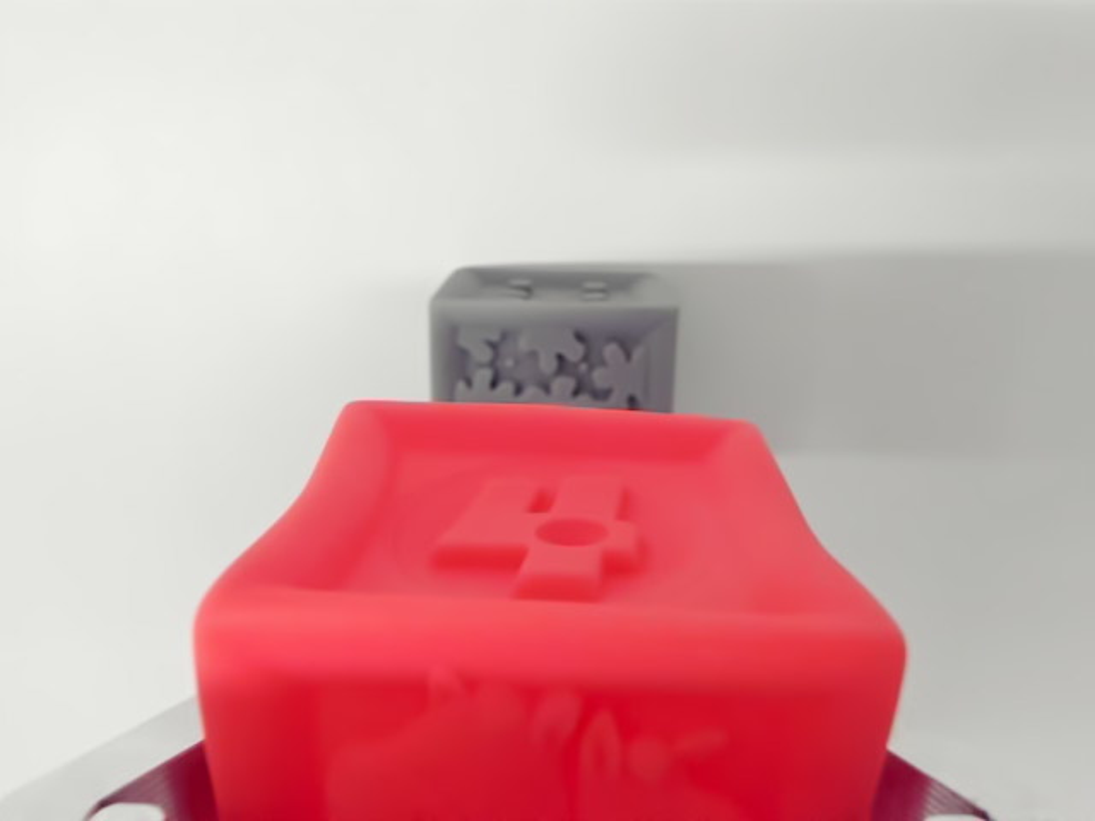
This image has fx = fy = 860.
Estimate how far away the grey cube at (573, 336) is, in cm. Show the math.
True span ~ 5.3 cm
Opposite edges: (432, 330), (675, 342)
Span in pixels = sqrt((675 - 432)**2 + (342 - 330)**2) = 243 px
Distance from the camera = focal length * true span / span in pixels = 860 * 5.3 / 243 = 18.8 cm
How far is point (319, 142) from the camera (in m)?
0.225
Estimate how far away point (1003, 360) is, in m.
0.241
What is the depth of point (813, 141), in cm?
22.5
